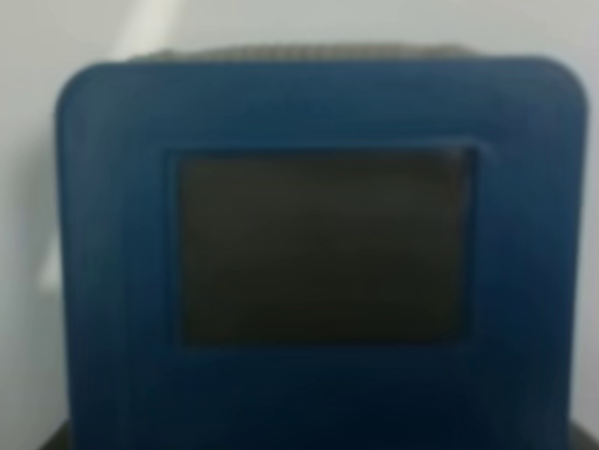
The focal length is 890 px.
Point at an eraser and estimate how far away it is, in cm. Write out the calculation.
Location: (318, 293)
Edge pixels: (68, 338), (571, 338)
Size in pixels = 571 − 68 = 503 px
Physical size ≈ 5.0 cm
Distance = focal length × physical size / size in pixels = 890 × 5.0 / 503 = 8.8 cm
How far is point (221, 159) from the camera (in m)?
0.085
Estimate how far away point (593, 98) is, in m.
0.135
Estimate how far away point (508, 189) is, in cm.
8.6
